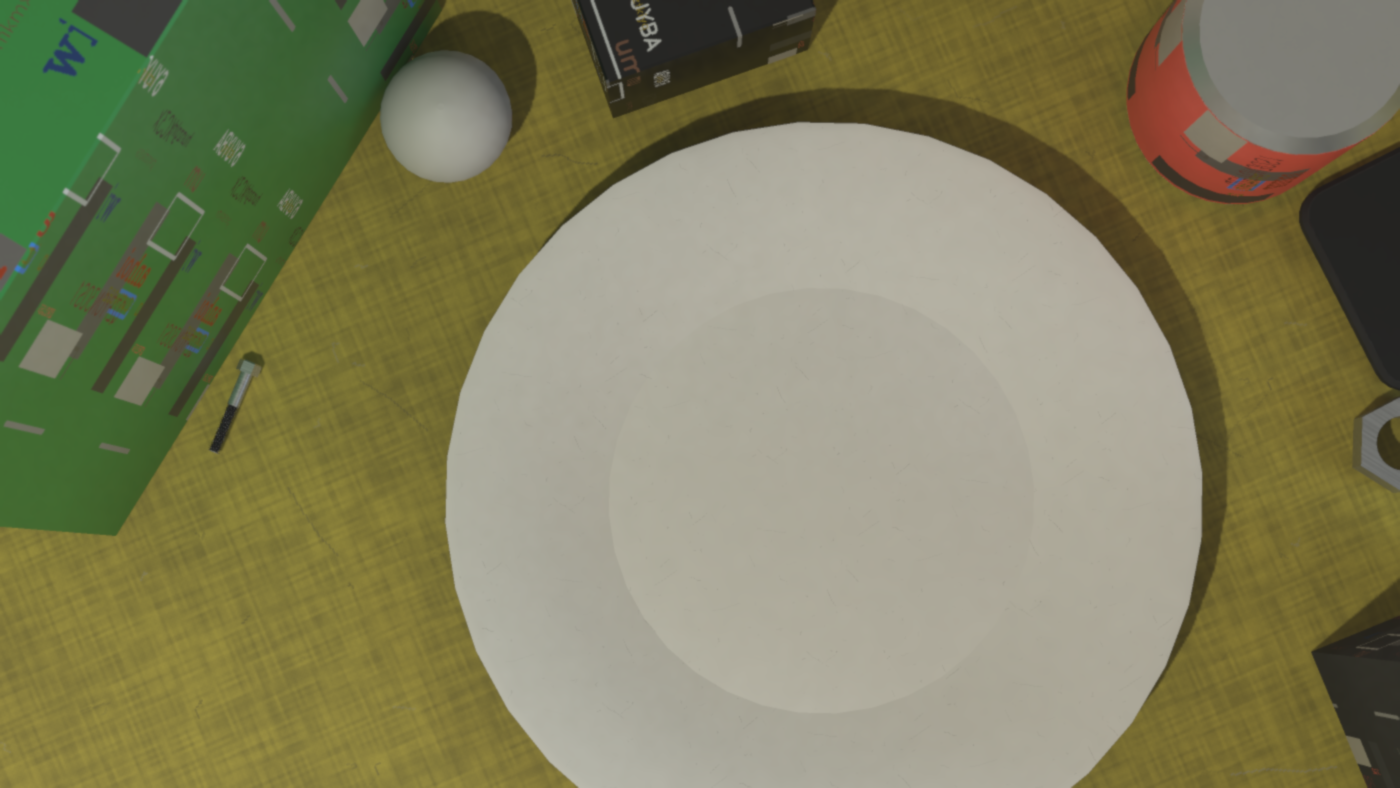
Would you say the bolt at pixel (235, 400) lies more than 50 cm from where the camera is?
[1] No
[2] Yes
2
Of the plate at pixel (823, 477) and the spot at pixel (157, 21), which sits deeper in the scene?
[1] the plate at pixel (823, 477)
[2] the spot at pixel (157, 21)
1
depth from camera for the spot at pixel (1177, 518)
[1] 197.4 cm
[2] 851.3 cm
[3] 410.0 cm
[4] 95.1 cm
4
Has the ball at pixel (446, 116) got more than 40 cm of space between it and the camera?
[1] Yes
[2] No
1
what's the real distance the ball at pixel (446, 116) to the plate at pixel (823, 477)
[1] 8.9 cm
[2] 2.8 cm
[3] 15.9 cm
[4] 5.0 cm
3
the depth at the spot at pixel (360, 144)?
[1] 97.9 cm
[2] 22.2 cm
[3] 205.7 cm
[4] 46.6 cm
1
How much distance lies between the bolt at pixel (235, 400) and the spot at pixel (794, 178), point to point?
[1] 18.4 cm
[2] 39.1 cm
1
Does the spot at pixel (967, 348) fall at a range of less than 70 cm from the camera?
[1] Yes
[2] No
2
